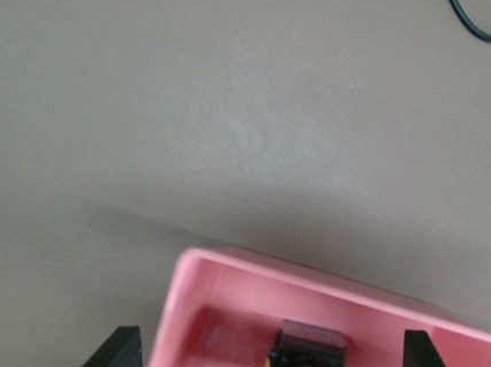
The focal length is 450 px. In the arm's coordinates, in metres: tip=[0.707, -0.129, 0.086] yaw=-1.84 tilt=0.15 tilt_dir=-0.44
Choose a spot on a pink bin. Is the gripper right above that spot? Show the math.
Pink bin: at (232, 295)
Spot straight below the gripper: (281, 290)
Error right in the picture ≈ -0.029 m
Error up in the picture ≈ -0.002 m
Picture right, in the arm's axes = (cos(yaw), sin(yaw)) = (cos(-1.84), sin(-1.84)) = (-0.266, -0.964)
Picture up, in the arm's axes = (-sin(yaw), cos(yaw)) = (0.964, -0.266)
Move = error right * picture right + error up * picture up = -0.029 * (-0.266, -0.964) + (-0.002) * (0.964, -0.266) = (0.006, 0.028) m
Target = tip + move = (0.707, -0.129) + (0.006, 0.028) = (0.713, -0.101) m
Distance to move = sqrt(0.006^2 + 0.028^2) = 0.029 m
Lined up (within 0.02 m)? 0.029 >= 0.02, so no
